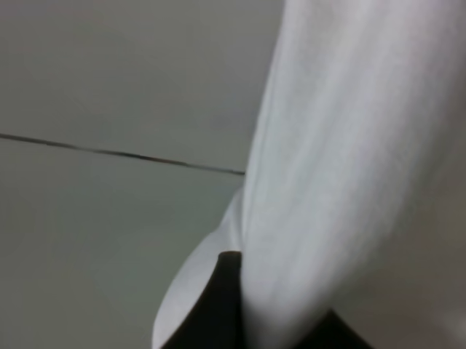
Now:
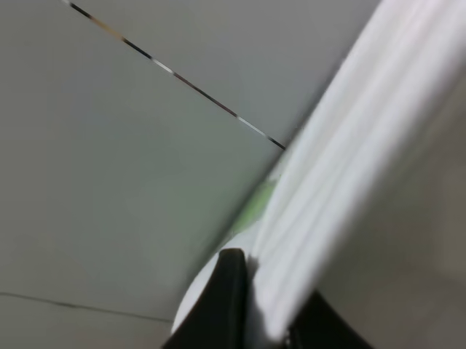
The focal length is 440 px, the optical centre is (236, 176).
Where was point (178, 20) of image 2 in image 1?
[28, 84]
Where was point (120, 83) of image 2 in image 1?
out of view
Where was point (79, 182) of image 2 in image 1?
out of view
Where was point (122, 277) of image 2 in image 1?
out of view
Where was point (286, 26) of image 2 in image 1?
[168, 42]
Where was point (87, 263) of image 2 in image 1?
out of view
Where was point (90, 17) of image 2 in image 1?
out of view
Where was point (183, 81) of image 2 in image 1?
[68, 151]
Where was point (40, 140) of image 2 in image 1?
out of view
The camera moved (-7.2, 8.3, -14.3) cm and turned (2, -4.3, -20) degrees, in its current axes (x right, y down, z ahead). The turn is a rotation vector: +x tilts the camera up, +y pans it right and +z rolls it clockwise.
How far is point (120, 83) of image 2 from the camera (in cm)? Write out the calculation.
Match in image 1: out of view, so can't triangulate
Estimated depth: about 71.6 cm
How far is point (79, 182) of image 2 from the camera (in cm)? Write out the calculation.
Match in image 1: out of view, so can't triangulate
Estimated depth: about 74.5 cm
